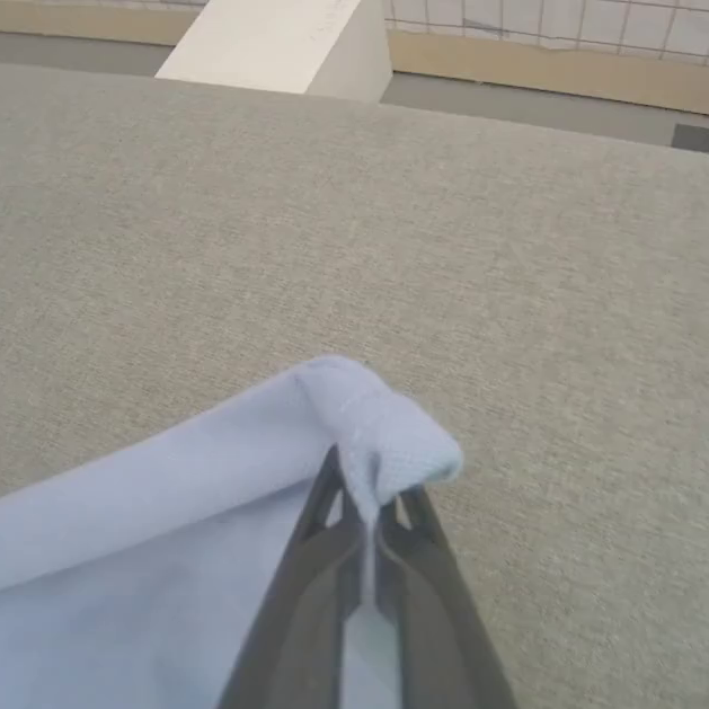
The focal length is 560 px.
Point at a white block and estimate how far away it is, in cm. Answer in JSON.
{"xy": [282, 45], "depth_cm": 67.6}
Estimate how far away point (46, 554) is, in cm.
17.1
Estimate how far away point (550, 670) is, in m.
0.173
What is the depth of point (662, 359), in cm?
20.9
